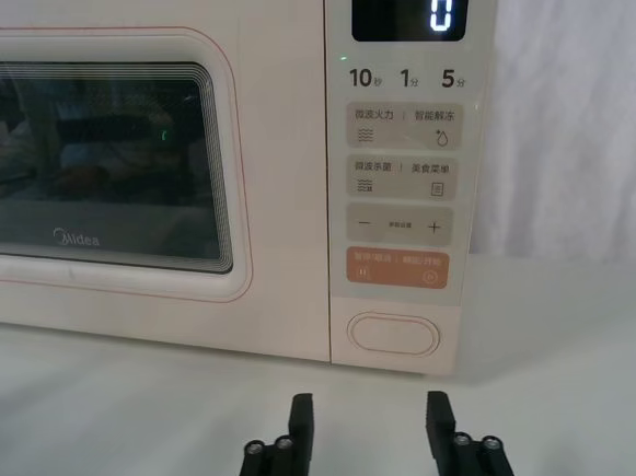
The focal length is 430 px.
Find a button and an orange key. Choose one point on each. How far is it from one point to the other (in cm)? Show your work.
Button: at (393, 336), depth ≈ 27.0 cm
Orange key: at (400, 268), depth ≈ 24.9 cm
Gap in the image plane ≈ 4.3 cm
Depth gap = 27.0 - 24.9 = 2.1 cm
Total distance = sqrt(gap in the image plane^2 + depth gap^2) = sqrt(4.3^2 + 2.1^2) = 4.8 cm
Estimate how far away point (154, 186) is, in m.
0.26
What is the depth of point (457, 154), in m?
0.22
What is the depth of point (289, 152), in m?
0.23
